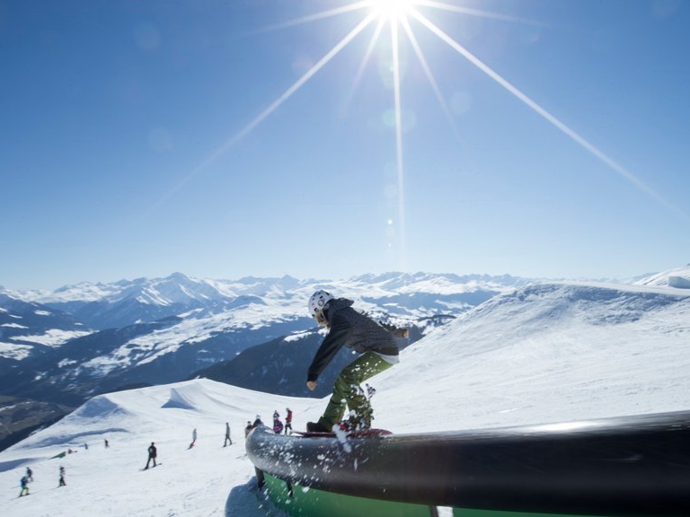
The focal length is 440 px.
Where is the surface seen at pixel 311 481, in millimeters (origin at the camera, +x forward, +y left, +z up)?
(3099, 232, -1577)

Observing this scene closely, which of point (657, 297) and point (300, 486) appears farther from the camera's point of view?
point (657, 297)

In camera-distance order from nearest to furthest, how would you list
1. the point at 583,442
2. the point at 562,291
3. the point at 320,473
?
the point at 583,442 → the point at 320,473 → the point at 562,291

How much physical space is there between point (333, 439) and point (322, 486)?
1.05ft

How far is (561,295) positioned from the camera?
235 feet

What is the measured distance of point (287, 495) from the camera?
4.42 metres

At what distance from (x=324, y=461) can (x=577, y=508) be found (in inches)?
72.2

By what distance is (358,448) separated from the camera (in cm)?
257

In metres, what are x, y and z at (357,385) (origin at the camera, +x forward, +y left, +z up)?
(5.50, -0.16, -1.60)

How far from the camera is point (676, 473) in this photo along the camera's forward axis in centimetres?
119

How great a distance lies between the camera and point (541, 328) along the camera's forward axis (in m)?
60.2

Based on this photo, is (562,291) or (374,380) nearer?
(374,380)

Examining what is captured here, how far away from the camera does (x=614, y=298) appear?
64206mm

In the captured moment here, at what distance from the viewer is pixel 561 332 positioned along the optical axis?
5543cm

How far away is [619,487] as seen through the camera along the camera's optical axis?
1272 mm

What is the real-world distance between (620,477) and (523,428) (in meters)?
0.51

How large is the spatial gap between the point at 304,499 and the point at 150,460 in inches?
1436

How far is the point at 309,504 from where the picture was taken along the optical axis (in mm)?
3838

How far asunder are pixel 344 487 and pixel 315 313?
356 cm

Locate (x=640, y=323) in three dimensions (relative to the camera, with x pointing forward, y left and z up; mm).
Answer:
(51061, -35360, -7874)

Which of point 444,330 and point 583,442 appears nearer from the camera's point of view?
point 583,442

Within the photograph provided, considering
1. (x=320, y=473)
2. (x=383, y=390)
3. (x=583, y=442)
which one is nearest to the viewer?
(x=583, y=442)

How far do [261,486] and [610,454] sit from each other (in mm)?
5646
